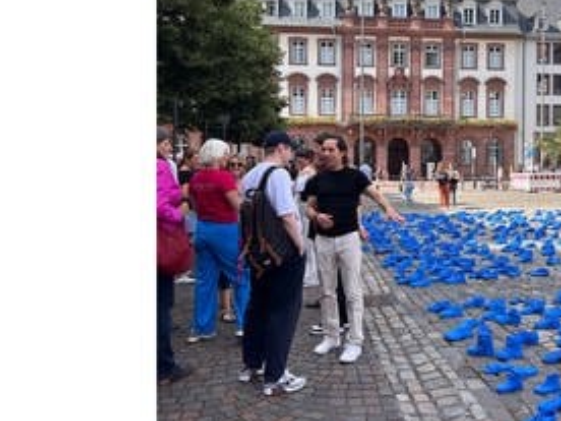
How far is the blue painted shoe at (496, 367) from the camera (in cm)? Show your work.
Edges: (482, 367), (513, 367)
Physical span parallel to the image plane ≈ 22.0 cm
Span in the image = 513 - 482 = 31 px
Focal length ≈ 670 px
Depth = focal length * physical span / span in the image = 670 * 22.0 / 31 = 475.5 cm
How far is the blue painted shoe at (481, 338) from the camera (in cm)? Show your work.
Edges: (482, 324), (482, 357)
Physical span parallel to the image plane ≈ 26.1 cm
Span in the image = 357 - 324 = 33 px
Depth = focal length * physical span / span in the image = 670 * 26.1 / 33 = 529.9 cm
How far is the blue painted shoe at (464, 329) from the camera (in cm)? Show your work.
Edges: (446, 341), (480, 320)
Physical span parallel to the image plane ≈ 34.8 cm
Span in the image = sqrt((480 - 446)^2 + (341 - 320)^2) = 40 px
Depth = focal length * physical span / span in the image = 670 * 34.8 / 40 = 582.9 cm
